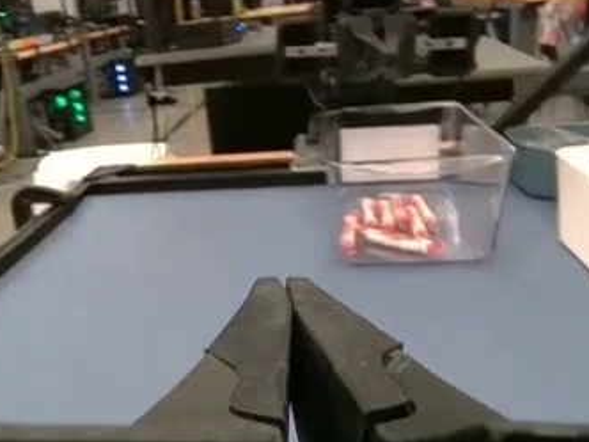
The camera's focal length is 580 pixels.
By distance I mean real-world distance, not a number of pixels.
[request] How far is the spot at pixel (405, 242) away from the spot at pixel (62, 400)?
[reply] Approx. 30.8 centimeters.
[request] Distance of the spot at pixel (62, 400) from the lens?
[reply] Approx. 37.4 centimeters.
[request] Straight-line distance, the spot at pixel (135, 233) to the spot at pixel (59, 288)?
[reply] Approx. 13.5 centimeters.
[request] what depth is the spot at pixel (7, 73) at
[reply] Approx. 424.8 centimeters.
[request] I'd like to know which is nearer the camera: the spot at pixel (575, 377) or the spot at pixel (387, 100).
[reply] The spot at pixel (575, 377).
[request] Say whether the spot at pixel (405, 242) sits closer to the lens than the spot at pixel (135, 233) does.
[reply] Yes.
